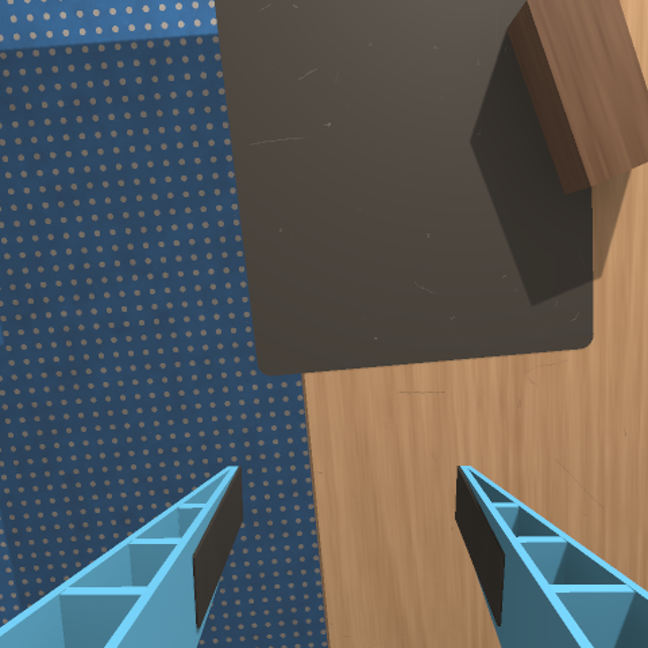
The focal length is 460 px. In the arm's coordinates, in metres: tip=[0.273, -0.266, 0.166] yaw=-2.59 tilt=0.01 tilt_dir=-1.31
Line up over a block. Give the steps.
Block: pixel (586, 88)
Where the gripper would land: (348, 369)
Error right in the image: about 0.119 m
Error up in the image: about 0.153 m
Image right, in the arm's axes = (cos(yaw), sin(yaw)) = (cos(-2.59), sin(-2.59)) = (-0.852, -0.524)
Image up, in the arm's axes = (-sin(yaw), cos(yaw)) = (0.524, -0.852)
Move = error right * image right + error up * image up = 0.119 * (-0.852, -0.524) + 0.153 * (0.524, -0.852) = (-0.021, -0.193) m
Target = tip + move = (0.273, -0.266) + (-0.021, -0.193) = (0.252, -0.459) m
Length of the move = sqrt((-0.021)^2 + (-0.193)^2) = 0.194 m
Lined up before the move (within 0.02 m)? 0.194 >= 0.02, so no
